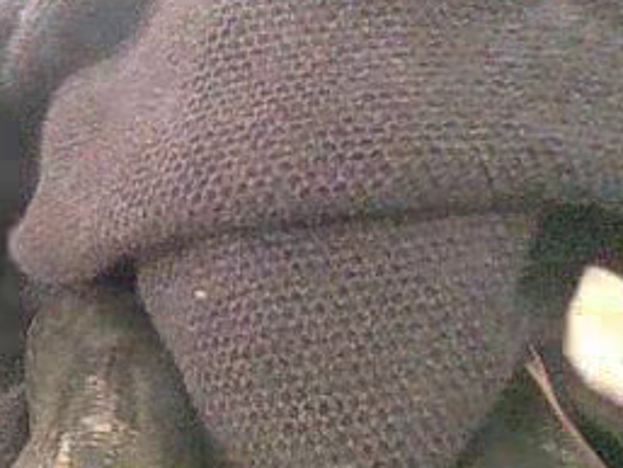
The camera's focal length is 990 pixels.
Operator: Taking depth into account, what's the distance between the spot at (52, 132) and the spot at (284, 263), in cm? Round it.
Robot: approximately 3 cm
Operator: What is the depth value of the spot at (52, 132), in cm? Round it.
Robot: approximately 8 cm
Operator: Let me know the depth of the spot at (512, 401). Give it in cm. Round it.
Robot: approximately 7 cm
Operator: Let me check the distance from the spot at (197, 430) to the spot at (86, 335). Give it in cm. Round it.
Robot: approximately 1 cm
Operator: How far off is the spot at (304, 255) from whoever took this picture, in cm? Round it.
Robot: approximately 6 cm
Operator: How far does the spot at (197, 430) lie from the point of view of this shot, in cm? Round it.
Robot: approximately 7 cm
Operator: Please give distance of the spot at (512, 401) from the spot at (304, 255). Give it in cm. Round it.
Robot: approximately 2 cm
